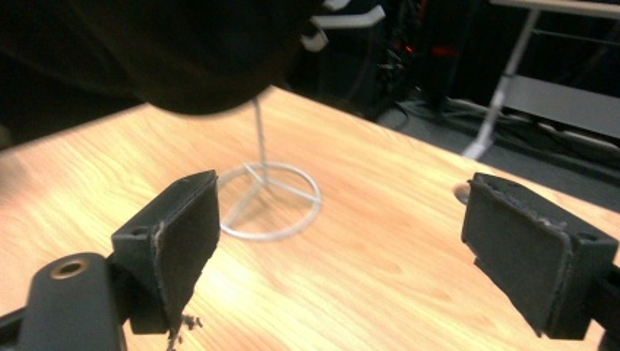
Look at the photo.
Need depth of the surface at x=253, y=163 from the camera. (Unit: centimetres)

45.6

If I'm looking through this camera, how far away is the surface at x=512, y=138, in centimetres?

171.2

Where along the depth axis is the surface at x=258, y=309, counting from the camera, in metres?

0.279

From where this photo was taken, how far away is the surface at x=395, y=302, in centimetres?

28.9

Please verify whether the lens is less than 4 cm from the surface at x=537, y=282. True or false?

False

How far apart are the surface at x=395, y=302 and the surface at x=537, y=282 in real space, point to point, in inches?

9.5

